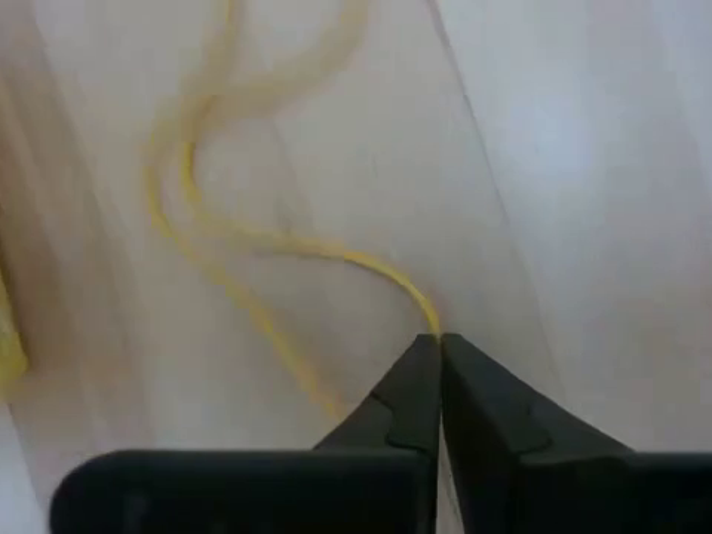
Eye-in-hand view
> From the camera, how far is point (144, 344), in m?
0.119 m.
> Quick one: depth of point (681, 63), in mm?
99 mm.
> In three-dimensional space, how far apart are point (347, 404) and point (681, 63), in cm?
10.6 cm.
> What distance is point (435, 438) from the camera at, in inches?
2.5 in.
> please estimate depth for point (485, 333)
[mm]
106 mm.
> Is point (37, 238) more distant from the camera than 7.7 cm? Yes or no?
Yes.
